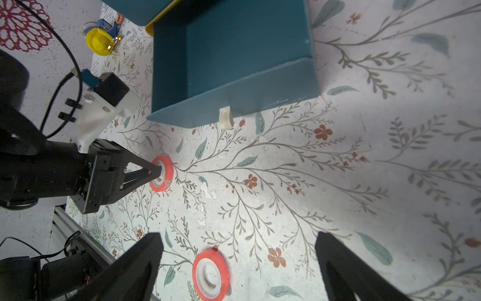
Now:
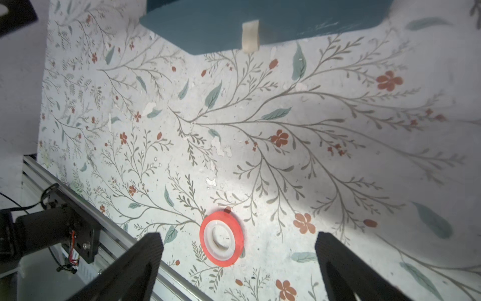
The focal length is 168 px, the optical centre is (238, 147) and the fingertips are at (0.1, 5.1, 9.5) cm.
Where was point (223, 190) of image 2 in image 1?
[211, 229]
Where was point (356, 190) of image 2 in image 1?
[312, 224]
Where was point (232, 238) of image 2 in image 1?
[219, 276]
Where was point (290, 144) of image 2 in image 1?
[259, 185]
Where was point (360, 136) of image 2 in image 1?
[309, 176]
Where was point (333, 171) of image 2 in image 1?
[293, 208]
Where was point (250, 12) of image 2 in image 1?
[224, 101]
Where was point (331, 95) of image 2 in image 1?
[284, 145]
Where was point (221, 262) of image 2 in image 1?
[210, 300]
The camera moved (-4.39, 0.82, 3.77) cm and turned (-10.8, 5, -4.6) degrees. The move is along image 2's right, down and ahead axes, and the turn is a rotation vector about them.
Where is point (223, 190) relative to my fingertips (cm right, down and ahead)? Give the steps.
In image 1: (211, 229)
Lens distortion: small
Corrected for the turn = (211, 229) rotated by (10.8, -5, 4.6) degrees = (193, 191)
Shift in x = 193 - 223 = -30 px
Pixels from centre = 193 - 238 = -45 px
Depth = (focal length * move right - pixels from centre * move ahead) / shift = (168 * (-4.39) - (-45) * 3.77) / (-30) = (-737.52 - (-169.65)) / (-30) = -567.87 / (-30) = 18.9 cm
Right of the camera ≈ -1.7 cm
Down from the camera ≈ 4.5 cm
Offset = (right, down, depth) - fingertips = (-1.7, 4.5, 18.9) - (0.1, 5.1, 9.5) = (-1.8, -0.6, 9.4) cm
If I closed now, would that point be between the fingertips? no
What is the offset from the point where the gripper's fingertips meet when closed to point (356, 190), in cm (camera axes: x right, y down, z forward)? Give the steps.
In image 1: (312, 224)
Lens distortion: small
Corrected for the turn = (312, 224) rotated by (10.8, -5, 4.6) degrees = (286, 191)
Shift in x = 286 - 356 = -70 px
Pixels from centre = 286 - 238 = 48 px
Depth = (focal length * move right - pixels from centre * move ahead) / shift = (168 * (-4.39) - 48 * 3.77) / (-70) = (-737.52 - 180.96) / (-70) = -918.48 / (-70) = 13.1 cm
Right of the camera ≈ 9.2 cm
Down from the camera ≈ 3.1 cm
Offset = (right, down, depth) - fingertips = (9.2, 3.1, 13.1) - (0.1, 5.1, 9.5) = (9.1, -2.0, 3.6) cm
If I closed now, would that point be between the fingertips? no
